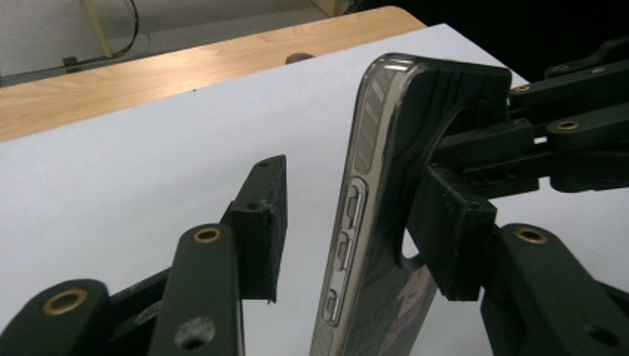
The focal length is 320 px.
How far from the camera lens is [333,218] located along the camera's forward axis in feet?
0.873

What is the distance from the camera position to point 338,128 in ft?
1.079

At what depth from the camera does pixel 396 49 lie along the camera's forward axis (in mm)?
435

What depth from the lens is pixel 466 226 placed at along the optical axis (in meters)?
0.069

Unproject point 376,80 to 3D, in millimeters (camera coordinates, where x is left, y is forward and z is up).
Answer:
(-14, 75, 23)

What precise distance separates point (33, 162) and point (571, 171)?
342 mm

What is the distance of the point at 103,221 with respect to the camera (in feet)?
0.776

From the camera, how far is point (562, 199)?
1.025ft

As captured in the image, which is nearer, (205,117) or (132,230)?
(132,230)

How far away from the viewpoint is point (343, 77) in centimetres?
37.9

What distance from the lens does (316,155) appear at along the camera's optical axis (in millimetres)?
303

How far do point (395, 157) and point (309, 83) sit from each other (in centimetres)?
30.3

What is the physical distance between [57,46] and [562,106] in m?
1.827

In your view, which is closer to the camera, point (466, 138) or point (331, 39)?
point (466, 138)

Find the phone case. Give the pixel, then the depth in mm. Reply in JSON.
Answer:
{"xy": [386, 215], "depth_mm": 85}

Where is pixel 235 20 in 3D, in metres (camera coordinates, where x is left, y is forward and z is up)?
(0.417, 1.684, 0.832)

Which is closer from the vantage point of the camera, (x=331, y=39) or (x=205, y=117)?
(x=205, y=117)
